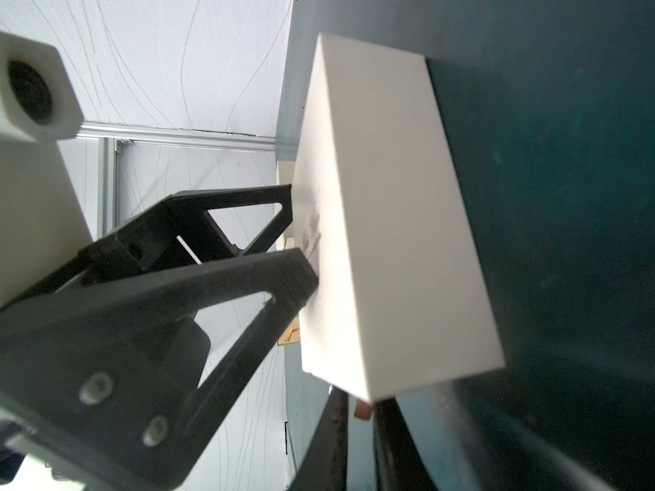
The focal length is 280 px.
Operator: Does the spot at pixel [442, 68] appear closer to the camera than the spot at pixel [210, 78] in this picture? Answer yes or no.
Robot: Yes
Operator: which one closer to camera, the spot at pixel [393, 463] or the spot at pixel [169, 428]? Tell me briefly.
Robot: It looks like the spot at pixel [393, 463] is nearer.
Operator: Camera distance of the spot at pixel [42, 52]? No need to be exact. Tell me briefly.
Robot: The spot at pixel [42, 52] sits about 114 millimeters away.
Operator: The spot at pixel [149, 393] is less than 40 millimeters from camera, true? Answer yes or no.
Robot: No
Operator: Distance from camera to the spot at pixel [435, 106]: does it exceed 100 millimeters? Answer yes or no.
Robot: No
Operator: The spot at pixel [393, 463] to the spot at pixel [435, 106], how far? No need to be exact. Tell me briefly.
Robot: Around 90 millimeters.
